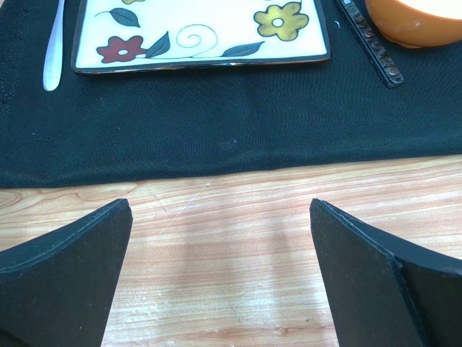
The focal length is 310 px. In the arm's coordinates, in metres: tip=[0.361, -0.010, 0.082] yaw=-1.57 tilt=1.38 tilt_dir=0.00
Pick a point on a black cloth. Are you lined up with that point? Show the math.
Black cloth: pixel (183, 123)
Going straight down, the gripper lands at: (222, 245)
Error right in the picture ≈ -0.029 m
Error up in the picture ≈ 0.089 m
Picture right, in the arm's axes = (cos(yaw), sin(yaw)) = (cos(-1.57), sin(-1.57)) = (0.001, -1.000)
Picture up, in the arm's axes = (-sin(yaw), cos(yaw)) = (1.000, 0.001)
Move = error right × picture right + error up × picture up = -0.029 × (0.001, -1.000) + 0.089 × (1.000, 0.001) = (0.089, 0.029) m
Goal = tip + move = (0.361, -0.010) + (0.089, 0.029) = (0.450, 0.019) m
Length of the move = √(0.089² + 0.029²) = 0.094 m
Lined up (within 0.02 m)? 0.094 ≥ 0.02, so no
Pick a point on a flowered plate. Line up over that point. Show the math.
Flowered plate: pixel (138, 35)
Going straight down, the gripper lands at: (222, 245)
Error right in the picture ≈ -0.073 m
Error up in the picture ≈ 0.180 m
Picture right, in the arm's axes = (cos(yaw), sin(yaw)) = (cos(-1.57), sin(-1.57)) = (0.001, -1.000)
Picture up, in the arm's axes = (-sin(yaw), cos(yaw)) = (1.000, 0.001)
Move = error right × picture right + error up × picture up = -0.073 × (0.001, -1.000) + 0.180 × (1.000, 0.001) = (0.180, 0.073) m
Goal = tip + move = (0.361, -0.010) + (0.180, 0.073) = (0.541, 0.063) m
Length of the move = √(0.180² + 0.073²) = 0.194 m
Lined up before the move (within 0.02 m)? 0.194 ≥ 0.02, so no
